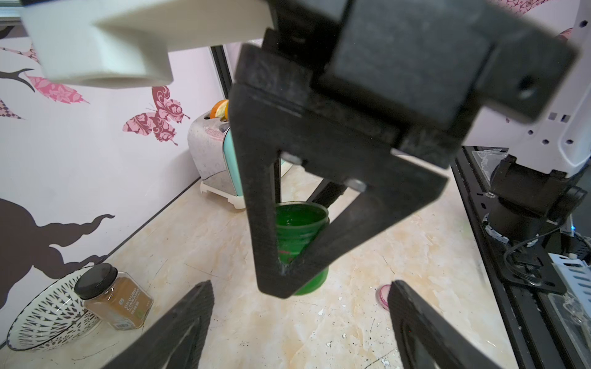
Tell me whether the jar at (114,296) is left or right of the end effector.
Looks like left.
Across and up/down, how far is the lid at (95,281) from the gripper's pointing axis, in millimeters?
Go 275 mm left and 158 mm down.
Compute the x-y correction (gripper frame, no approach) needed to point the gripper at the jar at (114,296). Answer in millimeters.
Shift 257 mm left and 182 mm down.
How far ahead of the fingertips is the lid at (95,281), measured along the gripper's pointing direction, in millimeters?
Approx. 128 mm.
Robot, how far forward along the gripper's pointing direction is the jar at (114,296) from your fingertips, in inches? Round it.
5 in forward.
